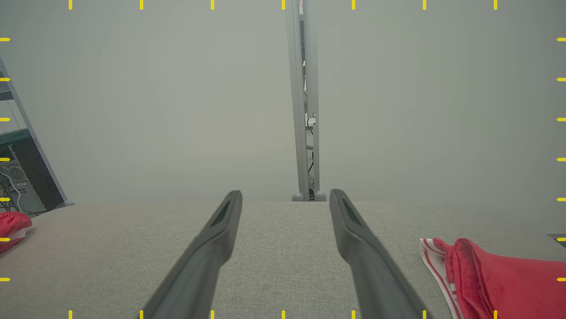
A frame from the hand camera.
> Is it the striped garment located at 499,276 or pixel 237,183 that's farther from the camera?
pixel 237,183
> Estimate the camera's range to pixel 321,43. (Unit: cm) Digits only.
58.9
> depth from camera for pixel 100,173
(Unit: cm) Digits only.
81.6
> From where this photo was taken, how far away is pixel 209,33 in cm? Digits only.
60.9
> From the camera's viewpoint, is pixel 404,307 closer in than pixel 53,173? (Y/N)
Y
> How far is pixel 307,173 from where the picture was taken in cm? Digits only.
72.1
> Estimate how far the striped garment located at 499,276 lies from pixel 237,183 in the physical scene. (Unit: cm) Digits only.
67.0
